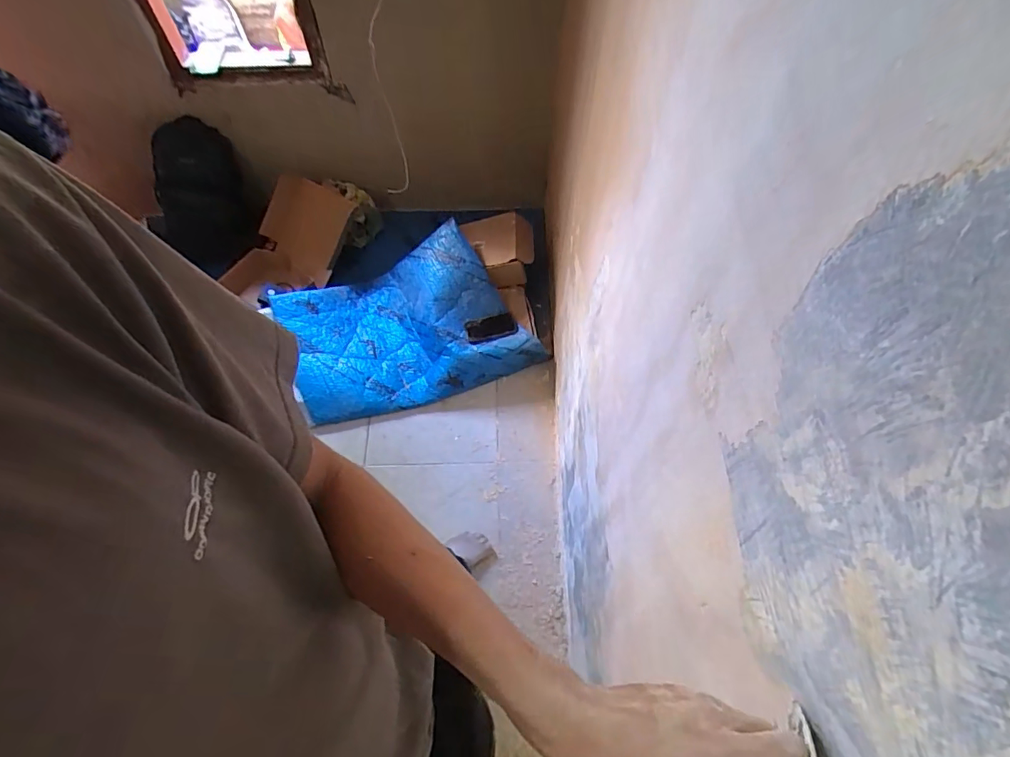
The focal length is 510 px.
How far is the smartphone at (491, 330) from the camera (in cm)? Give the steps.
Edges: (466, 334), (516, 322)
Actual size parallel to the image plane ≈ 16.8 cm
Size in the image = √((516 - 466)² + (334 - 322)²) = 51 px
Distance from the camera = focal length · actual size / size in the image = 510 · 16.8 / 51 = 168.0 cm
